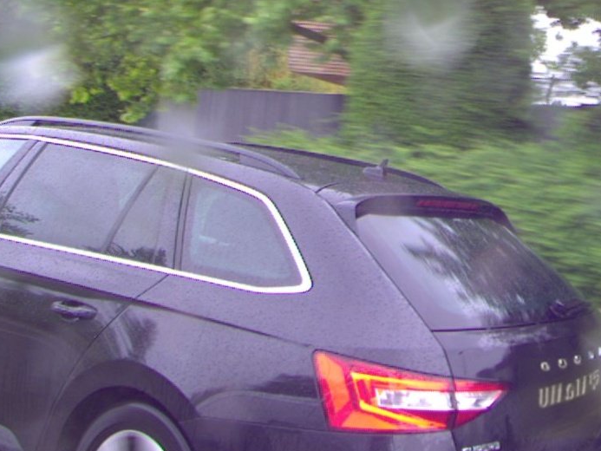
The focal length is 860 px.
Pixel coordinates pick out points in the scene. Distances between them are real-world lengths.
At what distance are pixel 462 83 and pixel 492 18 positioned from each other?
2.50 feet

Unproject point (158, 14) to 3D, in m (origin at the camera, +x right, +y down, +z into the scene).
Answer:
(-1.76, -2.62, 11.35)

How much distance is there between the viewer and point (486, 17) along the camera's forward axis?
28.5 feet

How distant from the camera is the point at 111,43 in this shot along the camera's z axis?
18.4 meters

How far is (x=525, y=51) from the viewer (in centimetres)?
889

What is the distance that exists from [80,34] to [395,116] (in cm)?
985

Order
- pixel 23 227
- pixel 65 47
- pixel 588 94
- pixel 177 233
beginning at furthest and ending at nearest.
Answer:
1. pixel 65 47
2. pixel 588 94
3. pixel 23 227
4. pixel 177 233

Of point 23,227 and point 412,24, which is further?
point 412,24

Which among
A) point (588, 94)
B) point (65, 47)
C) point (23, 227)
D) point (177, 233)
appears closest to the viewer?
point (177, 233)

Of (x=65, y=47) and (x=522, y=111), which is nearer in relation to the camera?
(x=522, y=111)

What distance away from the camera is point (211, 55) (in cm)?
1063

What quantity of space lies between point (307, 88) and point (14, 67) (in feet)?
31.4

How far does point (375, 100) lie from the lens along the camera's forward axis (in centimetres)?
917

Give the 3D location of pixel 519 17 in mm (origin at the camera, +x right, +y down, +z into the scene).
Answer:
(2366, -2168, 8923)

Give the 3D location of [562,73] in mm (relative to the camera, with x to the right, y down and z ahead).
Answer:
(2351, -1312, 7368)

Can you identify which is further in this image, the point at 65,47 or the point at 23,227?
the point at 65,47

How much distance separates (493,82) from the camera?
8.68 meters

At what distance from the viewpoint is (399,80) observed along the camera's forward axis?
29.5ft

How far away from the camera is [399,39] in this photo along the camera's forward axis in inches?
356

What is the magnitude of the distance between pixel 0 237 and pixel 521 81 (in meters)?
6.47

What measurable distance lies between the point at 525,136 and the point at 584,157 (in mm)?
1255

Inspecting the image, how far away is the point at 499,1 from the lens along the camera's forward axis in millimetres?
8805

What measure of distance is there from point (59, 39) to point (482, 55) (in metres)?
10.3
